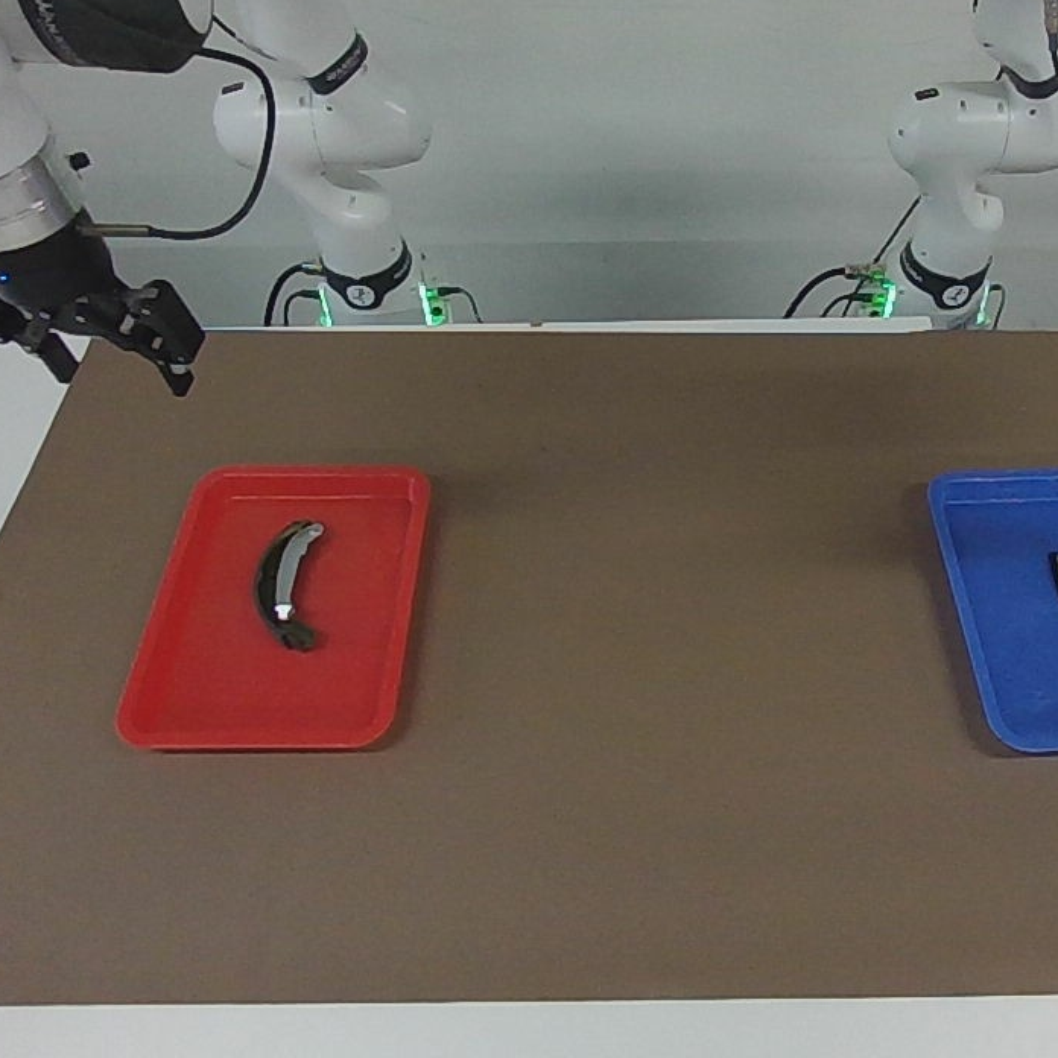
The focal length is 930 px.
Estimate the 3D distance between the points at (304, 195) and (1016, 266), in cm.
146.3
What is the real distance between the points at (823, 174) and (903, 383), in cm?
74.7
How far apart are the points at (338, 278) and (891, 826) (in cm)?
98.0
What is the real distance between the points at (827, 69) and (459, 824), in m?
1.37
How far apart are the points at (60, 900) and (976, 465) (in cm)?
103.8
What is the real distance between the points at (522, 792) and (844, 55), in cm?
134.1
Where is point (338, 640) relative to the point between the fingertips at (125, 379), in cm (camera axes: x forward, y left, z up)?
24.8, -7.9, -23.7
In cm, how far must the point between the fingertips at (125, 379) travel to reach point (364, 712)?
38.1
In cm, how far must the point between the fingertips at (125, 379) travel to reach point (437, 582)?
38.4
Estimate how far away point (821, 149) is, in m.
1.74
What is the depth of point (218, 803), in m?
0.87
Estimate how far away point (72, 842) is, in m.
0.85
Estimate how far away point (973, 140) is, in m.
1.12
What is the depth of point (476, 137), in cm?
168.8
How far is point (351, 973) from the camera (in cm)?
79.1
